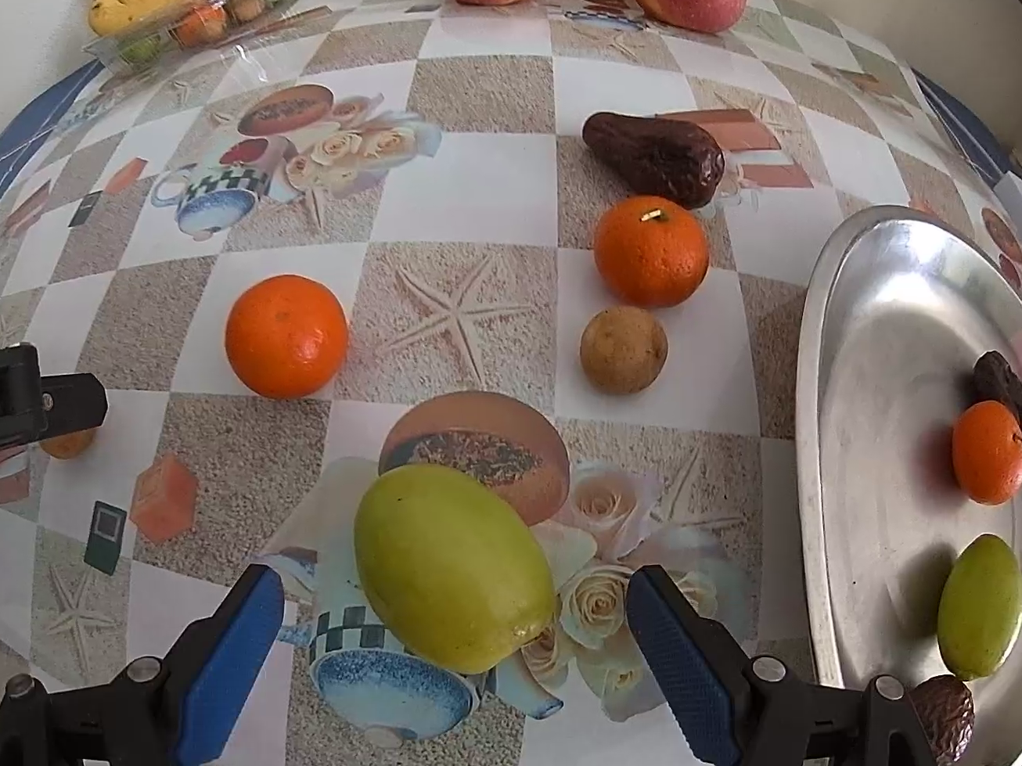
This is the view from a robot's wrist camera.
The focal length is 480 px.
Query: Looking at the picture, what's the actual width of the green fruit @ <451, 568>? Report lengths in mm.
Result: 37
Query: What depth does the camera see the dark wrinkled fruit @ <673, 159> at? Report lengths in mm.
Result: 125
